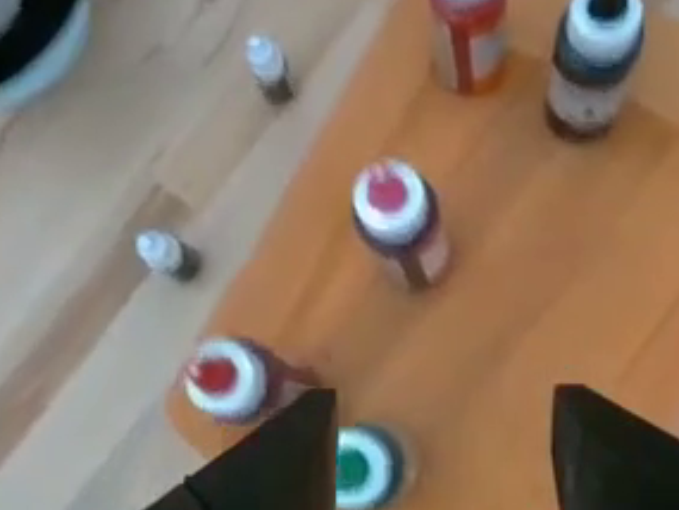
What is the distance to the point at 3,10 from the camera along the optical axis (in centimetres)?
37.6

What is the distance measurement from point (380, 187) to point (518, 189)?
4.69 inches

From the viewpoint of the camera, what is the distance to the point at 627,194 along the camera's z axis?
1.226 feet

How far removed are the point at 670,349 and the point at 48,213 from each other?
33.3 cm

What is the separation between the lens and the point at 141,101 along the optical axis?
0.441 metres

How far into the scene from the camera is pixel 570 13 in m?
0.300

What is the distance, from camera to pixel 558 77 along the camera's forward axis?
33.4cm

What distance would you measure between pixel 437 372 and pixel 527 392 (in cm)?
4.4

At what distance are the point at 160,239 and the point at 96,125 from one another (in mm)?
110

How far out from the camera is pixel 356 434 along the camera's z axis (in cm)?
27.5

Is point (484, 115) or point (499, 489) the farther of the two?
point (484, 115)

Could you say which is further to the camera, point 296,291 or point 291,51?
point 291,51

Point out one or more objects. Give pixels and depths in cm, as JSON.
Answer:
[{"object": "flat orange tray", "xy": [658, 263], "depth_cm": 36.2}]

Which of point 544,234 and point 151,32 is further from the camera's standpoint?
point 151,32

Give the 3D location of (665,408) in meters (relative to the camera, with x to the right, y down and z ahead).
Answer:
(0.151, 0.071, 0.346)

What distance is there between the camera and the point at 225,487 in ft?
0.241

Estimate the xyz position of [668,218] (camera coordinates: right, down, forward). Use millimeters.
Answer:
(159, -18, 367)

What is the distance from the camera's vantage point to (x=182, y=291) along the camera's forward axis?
0.409 m
